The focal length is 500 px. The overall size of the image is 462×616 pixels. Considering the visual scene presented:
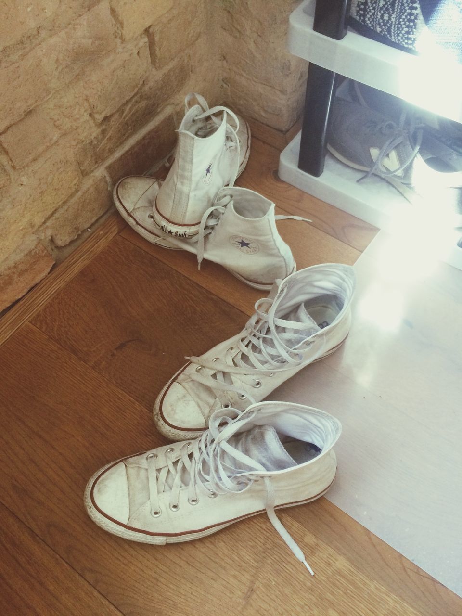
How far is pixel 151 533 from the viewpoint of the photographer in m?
0.82

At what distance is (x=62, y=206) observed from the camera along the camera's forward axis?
1024mm

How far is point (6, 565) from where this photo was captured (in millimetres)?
838

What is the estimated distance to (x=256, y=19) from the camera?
3.47ft

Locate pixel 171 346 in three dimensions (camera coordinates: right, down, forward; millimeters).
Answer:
(-121, 79, 1014)

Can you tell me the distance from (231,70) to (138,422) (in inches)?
33.8

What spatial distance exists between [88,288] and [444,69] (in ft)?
2.54

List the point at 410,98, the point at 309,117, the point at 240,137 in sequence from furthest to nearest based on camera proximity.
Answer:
the point at 240,137 → the point at 309,117 → the point at 410,98

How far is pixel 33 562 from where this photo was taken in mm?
840

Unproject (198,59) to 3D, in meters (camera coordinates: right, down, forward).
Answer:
(-0.07, -0.57, 1.15)

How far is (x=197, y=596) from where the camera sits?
0.82 m

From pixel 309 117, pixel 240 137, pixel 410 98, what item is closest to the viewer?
pixel 410 98

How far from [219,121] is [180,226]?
0.23 m

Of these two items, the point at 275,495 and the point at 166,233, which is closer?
the point at 275,495

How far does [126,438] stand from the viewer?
3.06 ft

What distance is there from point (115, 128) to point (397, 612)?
3.39ft

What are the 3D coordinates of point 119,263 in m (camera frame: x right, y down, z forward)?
(-0.25, -0.10, 1.10)

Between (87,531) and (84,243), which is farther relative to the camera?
(84,243)

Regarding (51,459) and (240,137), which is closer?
(51,459)

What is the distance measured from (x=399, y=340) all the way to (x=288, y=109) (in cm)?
61

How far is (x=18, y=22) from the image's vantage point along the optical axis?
0.74m

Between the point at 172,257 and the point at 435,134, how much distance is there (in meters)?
0.62

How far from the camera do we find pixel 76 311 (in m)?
1.05
